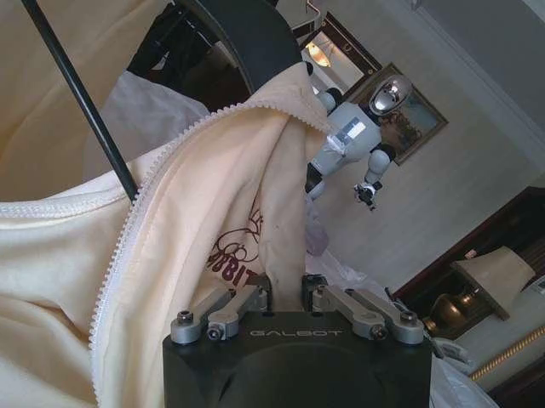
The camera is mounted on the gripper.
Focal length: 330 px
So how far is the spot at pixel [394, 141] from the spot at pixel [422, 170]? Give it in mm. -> 404 millimeters.
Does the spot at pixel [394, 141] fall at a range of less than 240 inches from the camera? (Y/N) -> Y.
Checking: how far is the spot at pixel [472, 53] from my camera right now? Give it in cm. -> 302.9 centimeters.
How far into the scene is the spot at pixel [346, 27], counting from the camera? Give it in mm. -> 3268 millimeters.
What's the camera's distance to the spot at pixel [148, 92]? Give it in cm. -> 106.0 centimeters.
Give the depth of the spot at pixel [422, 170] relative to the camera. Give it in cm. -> 331.4 centimeters.
